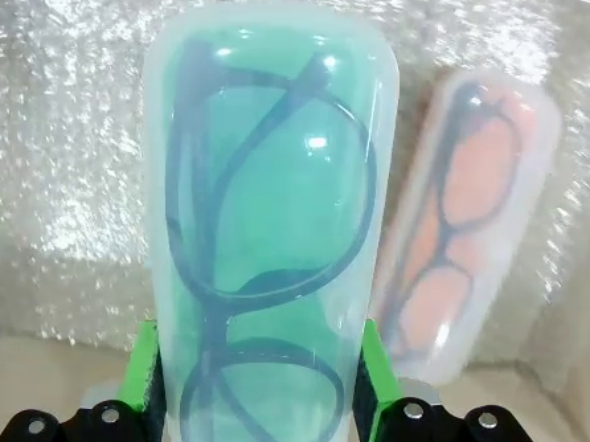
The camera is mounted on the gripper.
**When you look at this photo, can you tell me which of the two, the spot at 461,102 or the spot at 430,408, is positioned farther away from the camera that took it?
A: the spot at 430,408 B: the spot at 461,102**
B: the spot at 461,102

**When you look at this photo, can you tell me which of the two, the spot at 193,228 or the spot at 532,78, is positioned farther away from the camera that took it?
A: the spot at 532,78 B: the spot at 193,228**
A: the spot at 532,78

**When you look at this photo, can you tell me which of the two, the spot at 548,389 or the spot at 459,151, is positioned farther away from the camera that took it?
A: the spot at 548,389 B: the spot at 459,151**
A: the spot at 548,389

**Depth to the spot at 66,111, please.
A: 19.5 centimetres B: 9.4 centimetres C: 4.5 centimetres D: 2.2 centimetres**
A: 19.5 centimetres

